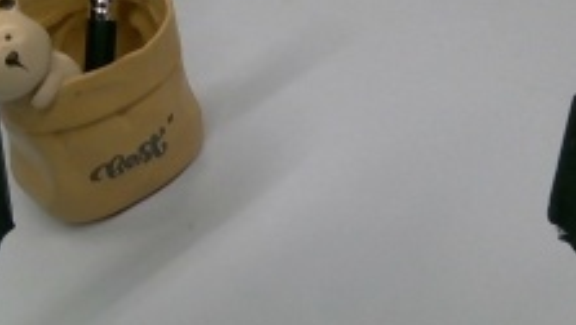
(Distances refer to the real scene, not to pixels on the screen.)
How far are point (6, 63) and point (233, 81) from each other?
13.0 cm

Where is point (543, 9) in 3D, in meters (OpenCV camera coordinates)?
(0.133, -0.081, 0.298)

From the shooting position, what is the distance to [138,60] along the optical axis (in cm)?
18.8

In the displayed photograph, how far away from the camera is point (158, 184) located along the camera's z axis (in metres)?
0.235

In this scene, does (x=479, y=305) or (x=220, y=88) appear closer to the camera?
(x=479, y=305)

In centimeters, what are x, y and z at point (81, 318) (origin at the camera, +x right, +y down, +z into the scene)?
(-7.7, 5.8, 20.9)

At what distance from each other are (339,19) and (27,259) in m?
0.194

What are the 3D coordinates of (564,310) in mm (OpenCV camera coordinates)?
(93, 50, 203)

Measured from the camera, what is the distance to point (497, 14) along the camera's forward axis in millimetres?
298

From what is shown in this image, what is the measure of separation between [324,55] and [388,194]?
8.7 centimetres

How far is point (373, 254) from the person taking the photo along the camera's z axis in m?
0.218

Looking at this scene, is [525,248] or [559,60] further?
[559,60]

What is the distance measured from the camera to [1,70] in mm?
158

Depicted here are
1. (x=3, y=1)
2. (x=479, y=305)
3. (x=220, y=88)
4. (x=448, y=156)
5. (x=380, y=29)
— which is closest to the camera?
(x=3, y=1)

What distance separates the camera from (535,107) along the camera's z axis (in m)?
0.258

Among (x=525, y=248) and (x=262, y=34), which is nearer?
(x=525, y=248)

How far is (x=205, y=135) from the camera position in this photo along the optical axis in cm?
25.6

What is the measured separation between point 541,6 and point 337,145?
14.4 centimetres

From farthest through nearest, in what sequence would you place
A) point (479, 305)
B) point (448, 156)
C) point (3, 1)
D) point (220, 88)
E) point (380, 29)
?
point (380, 29) → point (220, 88) → point (448, 156) → point (479, 305) → point (3, 1)

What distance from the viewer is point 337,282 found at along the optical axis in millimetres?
212

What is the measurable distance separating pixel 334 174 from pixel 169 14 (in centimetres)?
9.6

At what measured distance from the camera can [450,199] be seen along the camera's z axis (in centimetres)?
23.1
